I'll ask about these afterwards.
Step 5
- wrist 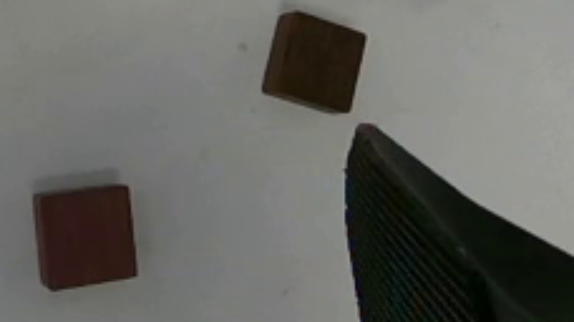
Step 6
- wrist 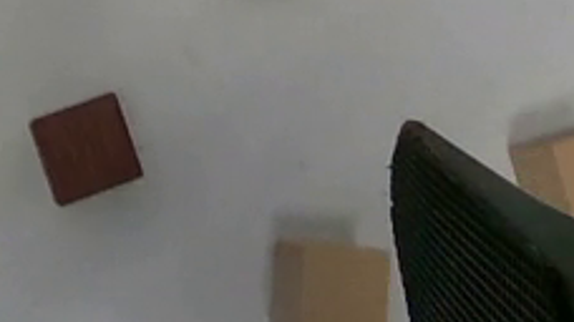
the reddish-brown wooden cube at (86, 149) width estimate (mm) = 30
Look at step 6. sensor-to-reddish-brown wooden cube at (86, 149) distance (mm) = 319
